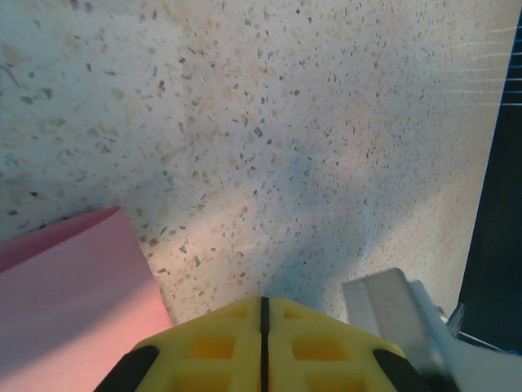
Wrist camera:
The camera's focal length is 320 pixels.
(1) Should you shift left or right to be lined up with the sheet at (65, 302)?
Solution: Left, I think.
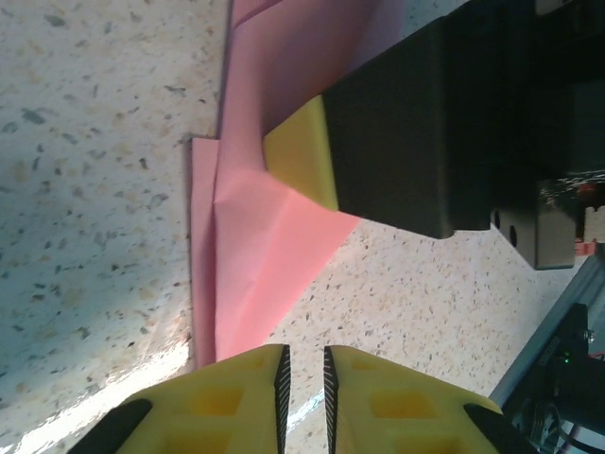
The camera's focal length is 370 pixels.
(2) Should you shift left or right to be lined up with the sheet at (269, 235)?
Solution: Left, I think.
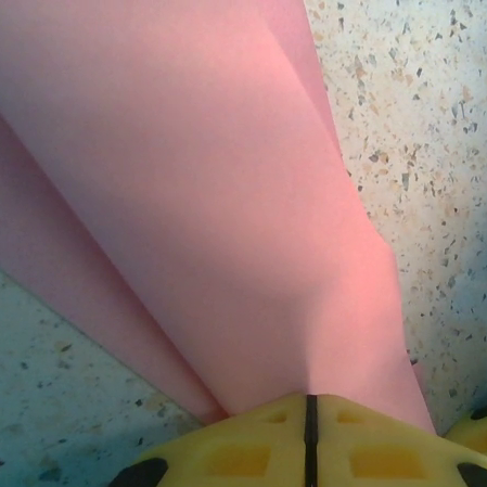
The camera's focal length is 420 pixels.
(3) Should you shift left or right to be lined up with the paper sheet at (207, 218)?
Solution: Left, I think.
